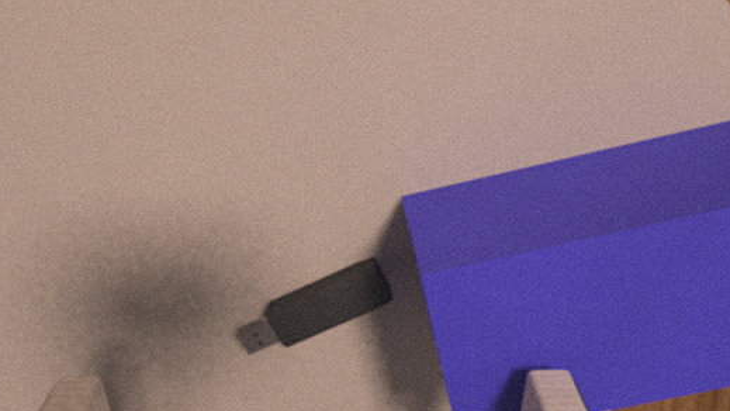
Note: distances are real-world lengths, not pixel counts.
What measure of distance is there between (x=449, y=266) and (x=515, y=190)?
0.04 m

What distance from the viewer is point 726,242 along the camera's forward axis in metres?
0.13

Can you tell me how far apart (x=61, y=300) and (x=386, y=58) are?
0.13 m

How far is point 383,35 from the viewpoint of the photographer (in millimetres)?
159

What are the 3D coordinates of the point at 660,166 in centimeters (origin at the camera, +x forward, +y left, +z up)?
(15.1, -7.7, 1.0)

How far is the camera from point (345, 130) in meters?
0.17

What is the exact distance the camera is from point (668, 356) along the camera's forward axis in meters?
0.14

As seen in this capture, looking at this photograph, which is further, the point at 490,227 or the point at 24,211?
the point at 24,211

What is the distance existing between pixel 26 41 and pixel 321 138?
85mm

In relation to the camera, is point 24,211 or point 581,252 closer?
point 581,252

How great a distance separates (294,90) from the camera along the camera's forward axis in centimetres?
16.4

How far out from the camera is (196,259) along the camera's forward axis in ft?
0.60

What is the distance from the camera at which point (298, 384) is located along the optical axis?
19.9cm

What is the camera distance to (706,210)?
12.4 cm

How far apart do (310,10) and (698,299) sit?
119 mm

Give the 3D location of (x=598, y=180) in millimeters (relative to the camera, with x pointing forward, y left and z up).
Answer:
(152, -61, 6)
